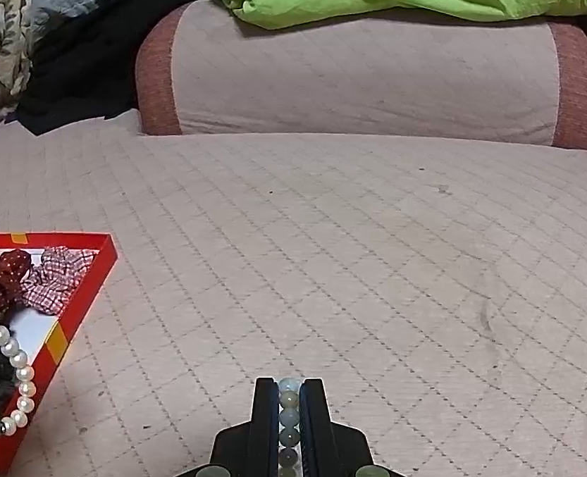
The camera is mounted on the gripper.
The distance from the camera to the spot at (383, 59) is 0.60 m.
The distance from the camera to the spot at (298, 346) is 0.33 m.
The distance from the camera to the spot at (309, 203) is 0.48 m.
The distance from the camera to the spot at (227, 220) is 0.47 m.
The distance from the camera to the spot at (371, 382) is 0.30 m.
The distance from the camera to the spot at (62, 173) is 0.61 m.
